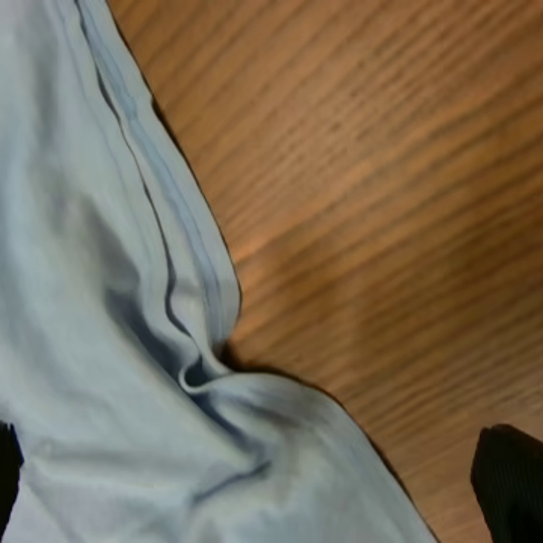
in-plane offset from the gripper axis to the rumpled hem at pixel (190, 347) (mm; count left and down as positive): [+25, +50]
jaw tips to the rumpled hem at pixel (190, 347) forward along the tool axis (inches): 4.4
